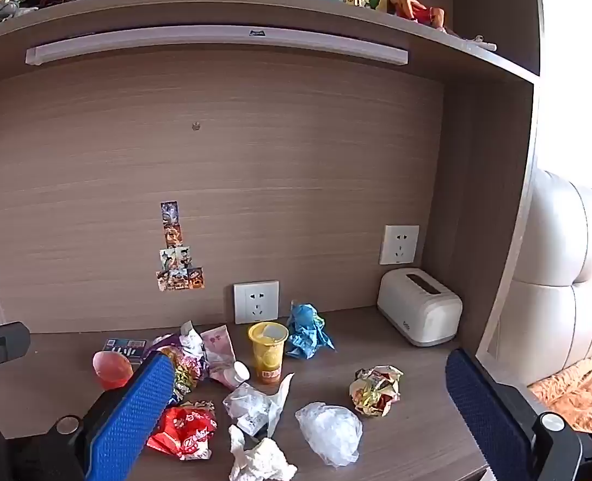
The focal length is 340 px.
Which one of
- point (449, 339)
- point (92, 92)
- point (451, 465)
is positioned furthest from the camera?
point (449, 339)

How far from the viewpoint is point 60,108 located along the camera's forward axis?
1.356ft

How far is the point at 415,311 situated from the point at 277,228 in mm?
288

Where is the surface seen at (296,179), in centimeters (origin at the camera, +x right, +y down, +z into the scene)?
(0.1, -10.5, 57.3)

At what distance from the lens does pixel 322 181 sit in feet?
1.927

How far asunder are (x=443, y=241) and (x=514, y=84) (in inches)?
13.64

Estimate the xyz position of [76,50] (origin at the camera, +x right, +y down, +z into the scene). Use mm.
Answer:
(-258, -227, 283)

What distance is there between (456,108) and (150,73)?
21.63 inches

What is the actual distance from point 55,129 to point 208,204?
304 mm

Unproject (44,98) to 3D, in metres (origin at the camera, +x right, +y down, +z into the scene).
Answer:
(-0.414, -0.241, 0.396)

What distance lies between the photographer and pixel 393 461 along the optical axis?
13.31 inches

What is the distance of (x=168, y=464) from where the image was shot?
1.033ft

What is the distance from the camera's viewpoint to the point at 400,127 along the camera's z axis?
0.590 meters

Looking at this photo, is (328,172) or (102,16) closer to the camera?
(102,16)

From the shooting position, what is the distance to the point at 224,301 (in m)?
0.611

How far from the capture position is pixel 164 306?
1.901ft

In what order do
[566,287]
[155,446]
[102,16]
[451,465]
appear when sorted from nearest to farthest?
1. [102,16]
2. [155,446]
3. [451,465]
4. [566,287]

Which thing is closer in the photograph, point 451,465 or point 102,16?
point 102,16

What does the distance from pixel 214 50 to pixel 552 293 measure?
2.919 ft

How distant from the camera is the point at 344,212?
620mm

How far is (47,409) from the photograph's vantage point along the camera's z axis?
1.140 ft

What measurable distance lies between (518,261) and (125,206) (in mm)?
823

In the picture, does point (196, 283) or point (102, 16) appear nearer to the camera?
point (102, 16)
